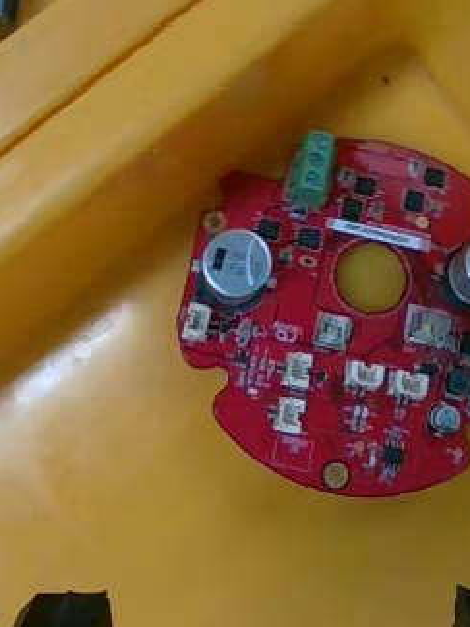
<question>Please determine how far apart the point at (x=405, y=480) and the point at (x=221, y=333) are. Give it in metres.</question>
<answer>It comes to 0.058 m.</answer>
<question>So how far away from us is the point at (x=405, y=480) in this picture? Give it in metres.</question>
<answer>0.187 m from the camera.</answer>
<question>The point at (x=331, y=428) — depth? Give it in metres.</question>
<answer>I'd say 0.188 m.</answer>
